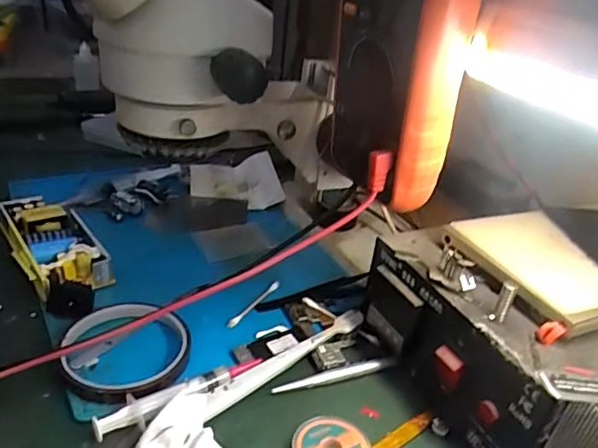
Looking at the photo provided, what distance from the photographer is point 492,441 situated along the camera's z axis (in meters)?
0.303

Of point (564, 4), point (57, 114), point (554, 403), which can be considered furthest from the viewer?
point (57, 114)

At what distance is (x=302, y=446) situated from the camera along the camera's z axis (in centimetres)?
30.8

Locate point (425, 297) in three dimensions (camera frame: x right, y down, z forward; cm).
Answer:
(8.2, 4.8, 34.1)

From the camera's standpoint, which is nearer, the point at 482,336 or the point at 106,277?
the point at 482,336

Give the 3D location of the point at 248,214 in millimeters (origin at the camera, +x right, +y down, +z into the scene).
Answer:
(-53, -10, 545)

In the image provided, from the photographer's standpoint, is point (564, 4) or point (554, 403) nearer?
point (554, 403)

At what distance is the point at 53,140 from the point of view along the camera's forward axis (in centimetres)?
69.1

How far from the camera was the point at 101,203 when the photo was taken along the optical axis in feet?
1.718

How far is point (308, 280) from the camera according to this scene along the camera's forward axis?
467 millimetres

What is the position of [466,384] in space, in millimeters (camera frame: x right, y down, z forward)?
(100, 96, 314)

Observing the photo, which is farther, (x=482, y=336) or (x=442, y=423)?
(x=442, y=423)

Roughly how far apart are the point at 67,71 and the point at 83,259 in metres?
0.502

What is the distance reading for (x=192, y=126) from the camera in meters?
0.371

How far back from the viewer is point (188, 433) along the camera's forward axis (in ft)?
0.988

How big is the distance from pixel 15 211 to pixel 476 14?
40.6 centimetres

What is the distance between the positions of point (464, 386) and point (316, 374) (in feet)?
0.333

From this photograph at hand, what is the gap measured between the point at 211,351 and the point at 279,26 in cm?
23.7

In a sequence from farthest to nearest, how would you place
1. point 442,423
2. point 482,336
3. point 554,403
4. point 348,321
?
point 348,321 > point 442,423 > point 482,336 > point 554,403

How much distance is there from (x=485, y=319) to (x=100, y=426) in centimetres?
23.4

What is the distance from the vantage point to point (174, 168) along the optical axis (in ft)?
1.912

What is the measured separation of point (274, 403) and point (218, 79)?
21.7 cm

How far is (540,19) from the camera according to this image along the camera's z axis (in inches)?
20.76
